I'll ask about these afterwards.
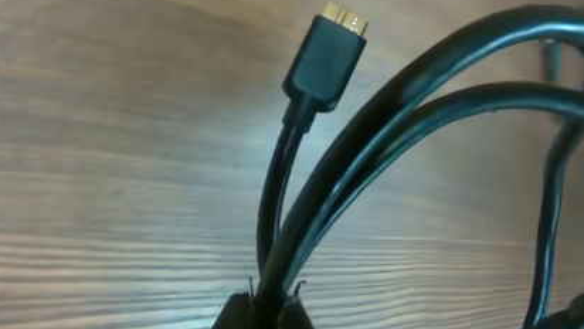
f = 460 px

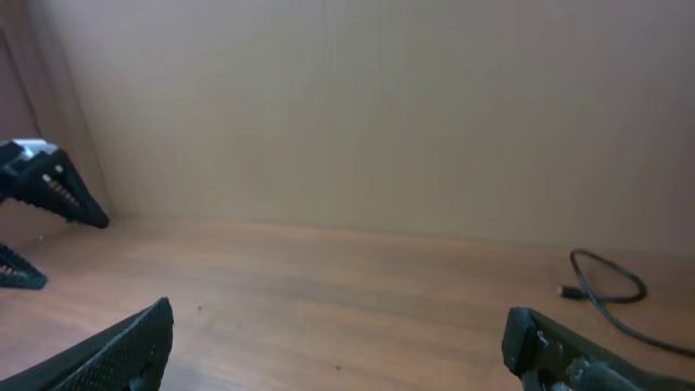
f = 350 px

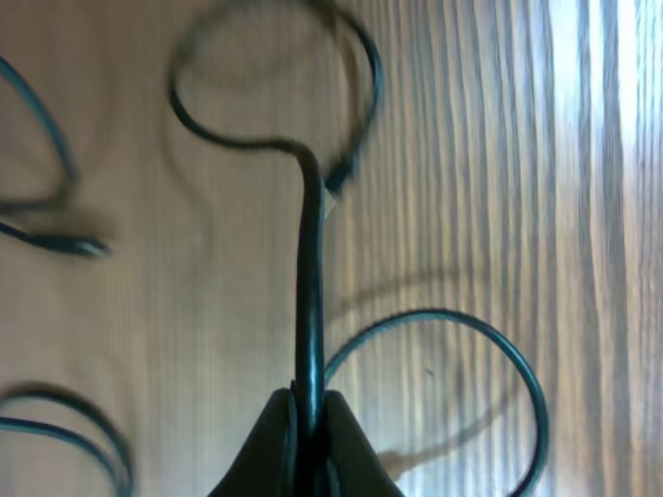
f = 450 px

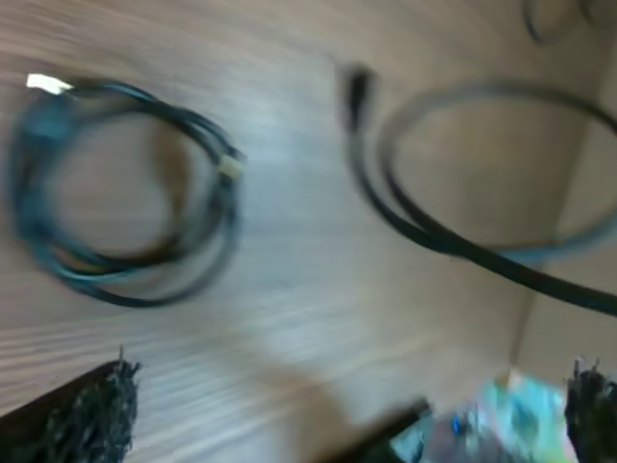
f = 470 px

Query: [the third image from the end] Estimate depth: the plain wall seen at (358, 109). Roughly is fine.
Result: approximately 62cm
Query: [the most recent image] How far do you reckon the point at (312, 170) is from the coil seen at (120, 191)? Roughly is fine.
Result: approximately 14cm
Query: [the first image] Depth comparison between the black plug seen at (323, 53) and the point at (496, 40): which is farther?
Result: the black plug seen at (323, 53)
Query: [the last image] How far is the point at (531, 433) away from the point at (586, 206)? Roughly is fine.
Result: approximately 194cm
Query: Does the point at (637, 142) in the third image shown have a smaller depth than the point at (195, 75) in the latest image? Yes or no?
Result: yes
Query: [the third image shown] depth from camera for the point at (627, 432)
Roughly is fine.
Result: approximately 24cm
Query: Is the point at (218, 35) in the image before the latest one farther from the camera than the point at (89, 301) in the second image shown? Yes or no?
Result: no
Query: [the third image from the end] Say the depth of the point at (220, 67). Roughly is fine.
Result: approximately 71cm
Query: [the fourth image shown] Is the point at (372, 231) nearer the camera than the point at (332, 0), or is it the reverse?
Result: the point at (332, 0)
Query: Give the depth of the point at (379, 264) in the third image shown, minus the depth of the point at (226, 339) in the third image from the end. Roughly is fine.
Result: -19cm
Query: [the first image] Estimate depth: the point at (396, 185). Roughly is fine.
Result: approximately 36cm
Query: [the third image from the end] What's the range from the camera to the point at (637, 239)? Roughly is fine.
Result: approximately 52cm
